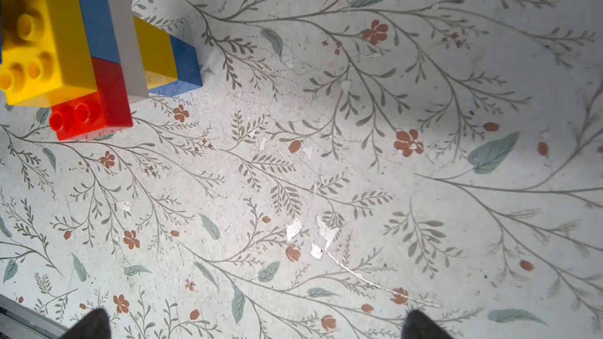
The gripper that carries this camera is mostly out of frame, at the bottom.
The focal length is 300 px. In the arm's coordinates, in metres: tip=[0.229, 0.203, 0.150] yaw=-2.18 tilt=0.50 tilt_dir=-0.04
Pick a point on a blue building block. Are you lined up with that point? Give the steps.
Blue building block: at (85, 20)
Going straight down, the gripper lands at: (312, 217)
Gap right in the picture ≈ -0.094 m
Gap up in the picture ≈ 0.106 m
Picture right, in the arm's axes = (cos(yaw), sin(yaw)) = (cos(-2.18), sin(-2.18)) = (-0.572, -0.820)
Picture up, in the arm's axes = (-sin(yaw), cos(yaw)) = (0.820, -0.572)
Move = gap right × picture right + gap up × picture up = -0.094 × (-0.572, -0.820) + 0.106 × (0.820, -0.572) = (0.141, 0.016) m
Goal = tip + move = (0.229, 0.203) + (0.141, 0.016) = (0.370, 0.219) m
Distance to move = √(0.141² + 0.016²) = 0.142 m
Lined up (within 0.02 m)? 0.142 ≥ 0.02, so no
